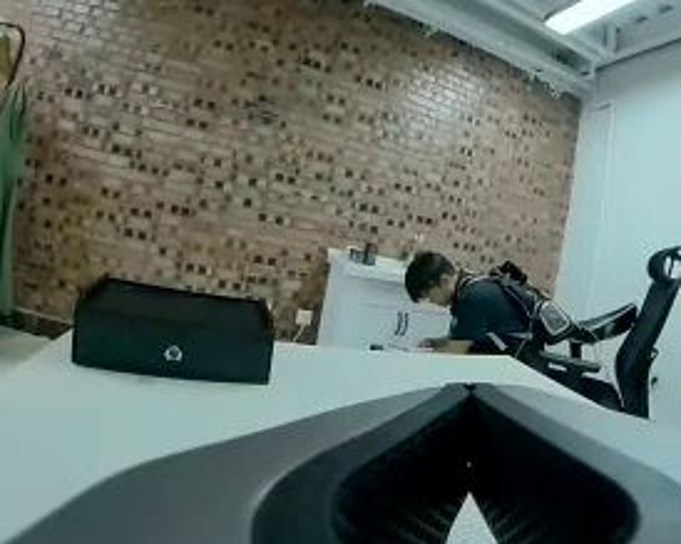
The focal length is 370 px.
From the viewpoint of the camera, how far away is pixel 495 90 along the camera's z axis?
2.336 m

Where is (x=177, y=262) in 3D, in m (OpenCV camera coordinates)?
(-0.912, -0.039, 2.160)

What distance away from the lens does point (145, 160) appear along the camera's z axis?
2041 mm

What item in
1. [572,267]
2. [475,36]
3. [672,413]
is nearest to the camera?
[672,413]

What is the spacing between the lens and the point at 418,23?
2.163 metres

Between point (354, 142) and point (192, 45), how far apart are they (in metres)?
1.112

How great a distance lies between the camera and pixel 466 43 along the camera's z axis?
2.239 meters

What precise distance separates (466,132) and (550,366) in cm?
170.5

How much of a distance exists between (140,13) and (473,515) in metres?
2.647

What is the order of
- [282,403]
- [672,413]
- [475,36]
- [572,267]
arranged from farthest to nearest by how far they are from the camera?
[572,267] > [475,36] > [672,413] > [282,403]

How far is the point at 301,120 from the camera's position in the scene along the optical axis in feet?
7.047

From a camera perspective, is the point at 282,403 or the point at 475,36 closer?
the point at 282,403

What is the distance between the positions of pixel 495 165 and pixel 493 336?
1521 mm

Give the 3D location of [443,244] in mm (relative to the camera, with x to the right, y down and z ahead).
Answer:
(677, -176, 2434)

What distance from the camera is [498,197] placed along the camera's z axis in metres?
2.471

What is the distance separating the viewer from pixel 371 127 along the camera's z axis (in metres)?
2.225

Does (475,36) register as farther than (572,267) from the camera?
No

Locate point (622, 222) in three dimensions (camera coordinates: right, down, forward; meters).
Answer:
(1.908, -0.294, 2.061)

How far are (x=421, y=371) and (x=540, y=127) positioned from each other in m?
2.621

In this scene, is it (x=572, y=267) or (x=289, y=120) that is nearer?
(x=289, y=120)

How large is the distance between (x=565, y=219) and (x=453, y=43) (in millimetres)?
1661

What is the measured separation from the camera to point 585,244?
94.29 inches

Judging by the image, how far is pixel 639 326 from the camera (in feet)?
4.058
